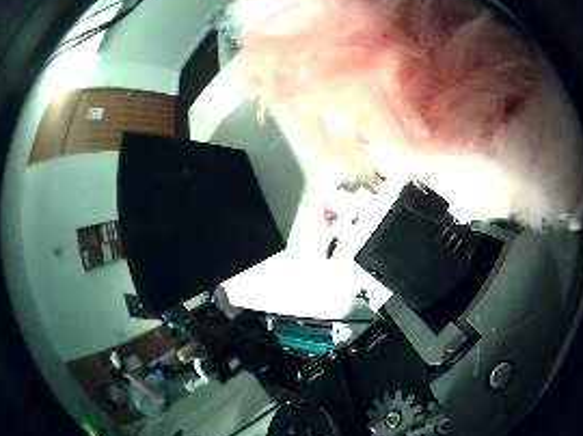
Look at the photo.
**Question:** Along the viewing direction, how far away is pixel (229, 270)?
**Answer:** 23.8 centimeters

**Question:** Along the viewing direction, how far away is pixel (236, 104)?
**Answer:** 39.8 centimeters

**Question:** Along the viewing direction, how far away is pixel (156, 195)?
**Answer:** 19.0 centimeters

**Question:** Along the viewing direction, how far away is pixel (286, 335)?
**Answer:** 48.0 centimeters

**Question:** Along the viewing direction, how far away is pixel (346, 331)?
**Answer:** 34.6 centimeters

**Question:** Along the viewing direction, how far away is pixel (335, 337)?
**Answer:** 36.4 centimeters

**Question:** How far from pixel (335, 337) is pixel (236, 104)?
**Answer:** 70.4 centimeters

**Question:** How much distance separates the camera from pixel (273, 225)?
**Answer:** 36.2 centimeters

